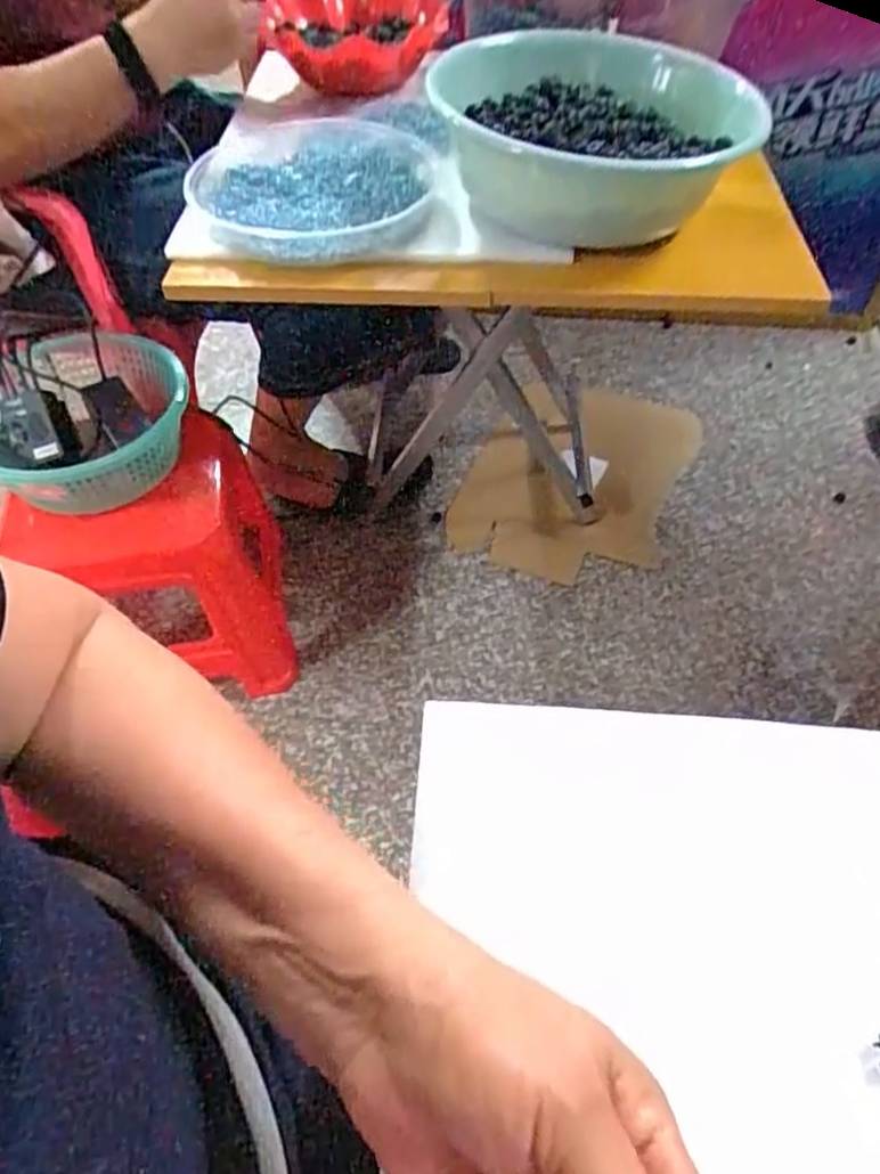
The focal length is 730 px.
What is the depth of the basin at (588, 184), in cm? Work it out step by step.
Edge pixels: (431, 105), (769, 105)
Actual span ≈ 33.7 cm
Span in the image = 769 - 431 = 338 px
Depth = focal length × actual span / span in the image = 730 × 33.7 / 338 = 72.8 cm
